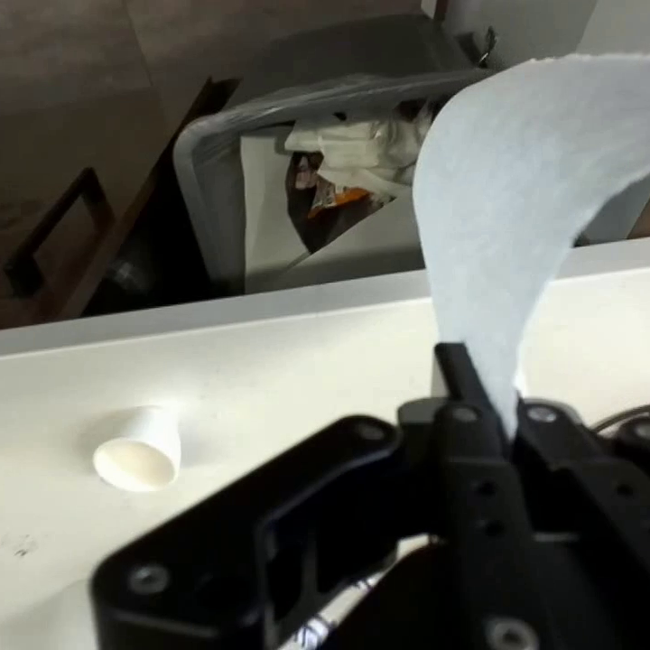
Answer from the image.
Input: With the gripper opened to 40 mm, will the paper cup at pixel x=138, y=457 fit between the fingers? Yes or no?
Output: no
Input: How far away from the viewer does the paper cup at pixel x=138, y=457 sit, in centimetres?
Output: 52 cm.
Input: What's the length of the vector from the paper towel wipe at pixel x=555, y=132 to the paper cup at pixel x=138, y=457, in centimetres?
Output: It's about 45 cm.
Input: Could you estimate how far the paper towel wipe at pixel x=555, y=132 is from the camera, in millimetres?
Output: I'd estimate 147 mm.
